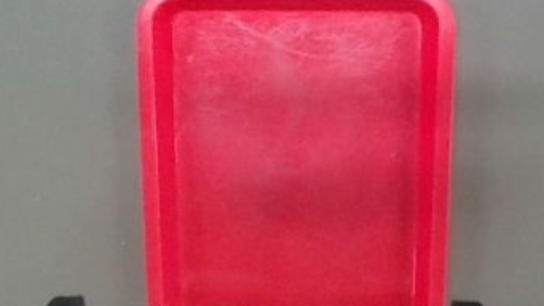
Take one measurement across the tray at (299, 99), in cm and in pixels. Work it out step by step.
Actual size ≈ 26.6 cm
Opposite edges: (142, 169), (449, 169)
Size in the image = 449 − 142 = 307 px
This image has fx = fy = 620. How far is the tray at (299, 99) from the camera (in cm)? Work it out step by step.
Depth = focal length × actual size / size in the image = 620 × 26.6 / 307 = 53.7 cm
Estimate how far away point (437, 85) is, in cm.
52.5
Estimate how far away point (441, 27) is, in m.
0.51
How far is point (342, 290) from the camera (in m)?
0.58
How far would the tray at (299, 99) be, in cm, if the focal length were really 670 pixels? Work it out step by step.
Depth = focal length × actual size / size in the image = 670 × 26.6 / 307 = 58.1 cm
